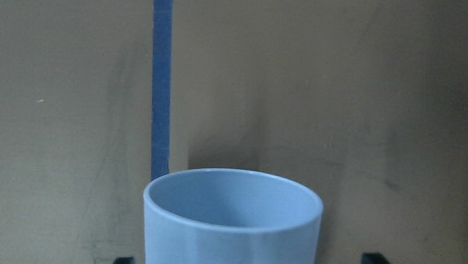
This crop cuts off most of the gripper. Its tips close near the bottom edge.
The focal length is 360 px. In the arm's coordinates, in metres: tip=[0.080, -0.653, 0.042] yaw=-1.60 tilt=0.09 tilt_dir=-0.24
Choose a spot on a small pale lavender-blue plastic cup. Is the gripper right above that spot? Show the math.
Small pale lavender-blue plastic cup: at (231, 234)
Spot straight below the gripper: (245, 263)
Gap right in the image ≈ -0.007 m
Gap up in the image ≈ 0.022 m
Image right, in the arm's axes = (cos(yaw), sin(yaw)) = (cos(-1.60), sin(-1.60)) = (-0.029, -1.000)
Image up, in the arm's axes = (-sin(yaw), cos(yaw)) = (1.000, -0.029)
Move = gap right × image right + gap up × image up = -0.007 × (-0.029, -1.000) + 0.022 × (1.000, -0.029) = (0.022, 0.006) m
New position = tip + move = (0.080, -0.653) + (0.022, 0.006) = (0.102, -0.647) m
Distance to move = √(0.022² + 0.006²) = 0.023 m
Lined up (within 0.02 m)? 0.023 ≥ 0.02, so no
